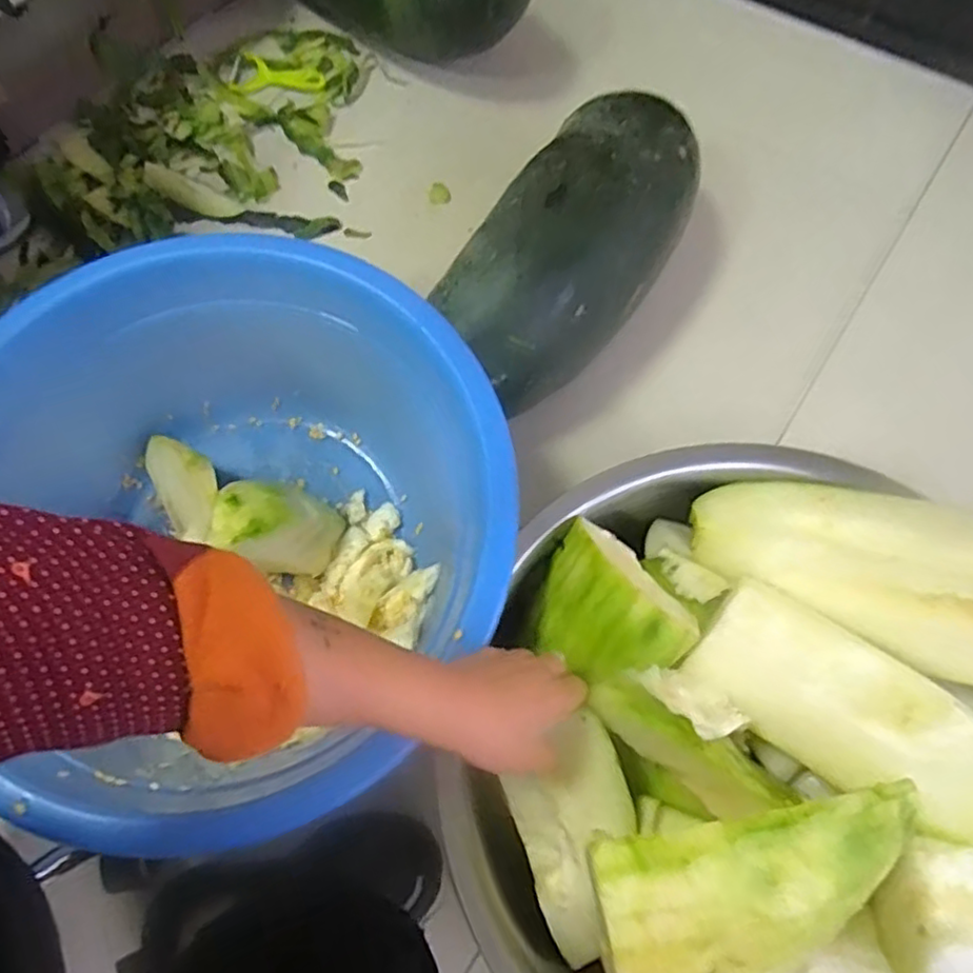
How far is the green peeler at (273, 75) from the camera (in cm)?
94.5
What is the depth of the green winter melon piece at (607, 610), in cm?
53.5
